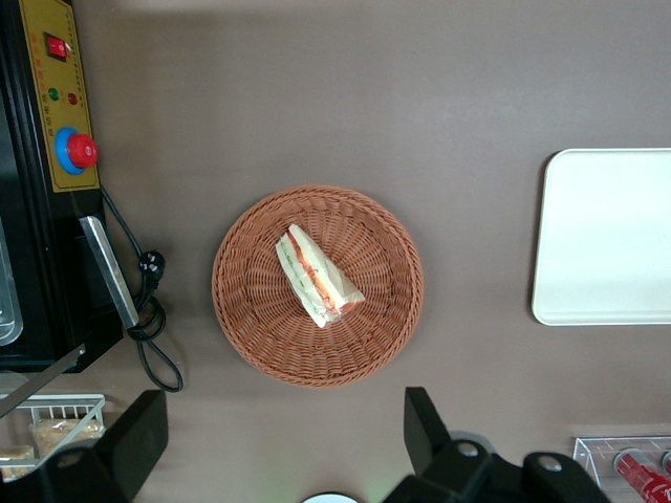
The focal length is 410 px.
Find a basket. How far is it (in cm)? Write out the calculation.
Location: (253, 347)
Edge pixels: (212, 286), (423, 286)
Size in the image = 423 - 212 = 211 px
Real size ≈ 29.2 cm
Distance from the camera = focal length · real size / size in the image = 410 · 29.2 / 211 = 56.7 cm
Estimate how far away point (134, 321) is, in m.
0.54
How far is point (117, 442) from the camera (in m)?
0.11
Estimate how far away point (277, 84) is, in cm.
55.6
